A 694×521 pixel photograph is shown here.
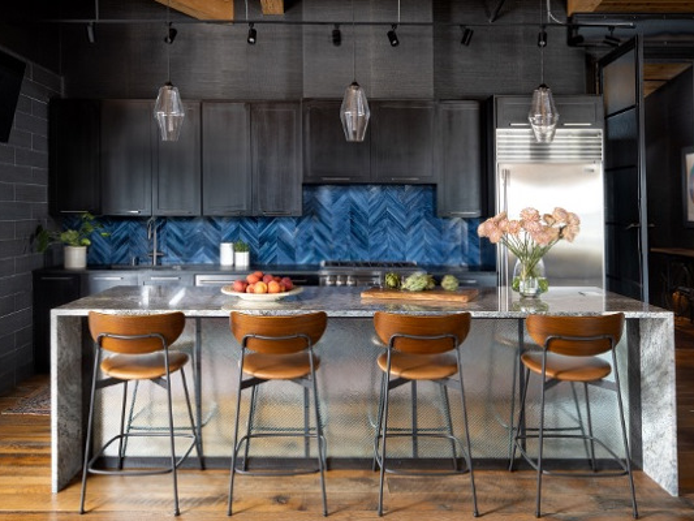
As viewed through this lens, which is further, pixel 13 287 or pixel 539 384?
pixel 13 287

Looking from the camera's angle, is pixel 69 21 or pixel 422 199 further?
pixel 422 199

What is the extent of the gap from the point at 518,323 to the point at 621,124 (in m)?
2.85

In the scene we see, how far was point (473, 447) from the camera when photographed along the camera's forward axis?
384 centimetres

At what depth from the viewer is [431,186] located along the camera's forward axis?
6588mm

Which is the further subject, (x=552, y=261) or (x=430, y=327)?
(x=552, y=261)

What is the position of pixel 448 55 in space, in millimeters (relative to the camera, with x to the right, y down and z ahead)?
(969, -1962, 6530)

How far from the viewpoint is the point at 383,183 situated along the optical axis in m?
6.23

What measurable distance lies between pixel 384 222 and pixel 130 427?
3.49 m

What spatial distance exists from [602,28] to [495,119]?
1362 mm

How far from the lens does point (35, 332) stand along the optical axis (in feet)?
19.6

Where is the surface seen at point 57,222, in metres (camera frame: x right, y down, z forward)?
(-2.77, -0.37, 6.42)

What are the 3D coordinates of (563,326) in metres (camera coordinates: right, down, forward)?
(1.01, 0.31, 3.22)

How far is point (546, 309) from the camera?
3.50 meters

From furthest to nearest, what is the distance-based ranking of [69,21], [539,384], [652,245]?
[652,245], [69,21], [539,384]

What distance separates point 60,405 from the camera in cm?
350

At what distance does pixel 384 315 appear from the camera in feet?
10.7

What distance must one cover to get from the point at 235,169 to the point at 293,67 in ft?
3.89

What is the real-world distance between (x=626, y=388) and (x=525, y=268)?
86 cm

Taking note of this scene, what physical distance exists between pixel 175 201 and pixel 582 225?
367 cm

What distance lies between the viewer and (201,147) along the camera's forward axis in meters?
6.19

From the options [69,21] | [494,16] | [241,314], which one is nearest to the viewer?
[241,314]

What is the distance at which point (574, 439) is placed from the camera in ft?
12.6
